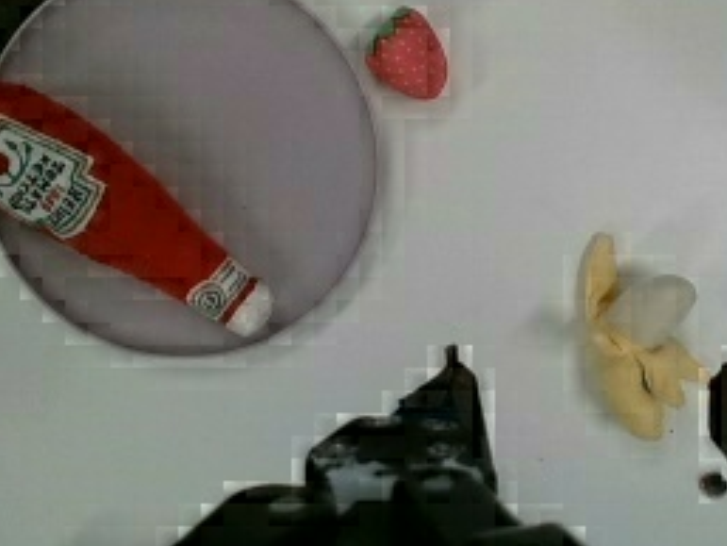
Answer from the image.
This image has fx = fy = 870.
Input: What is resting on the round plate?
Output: A red ketchup bottle
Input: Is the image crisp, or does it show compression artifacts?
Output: It shows blocky compression artifacts and looks somewhat soft.
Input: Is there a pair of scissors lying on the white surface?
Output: No, there are no scissors in view.
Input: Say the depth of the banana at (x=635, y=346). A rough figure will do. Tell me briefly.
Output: 53 centimeters from the camera.
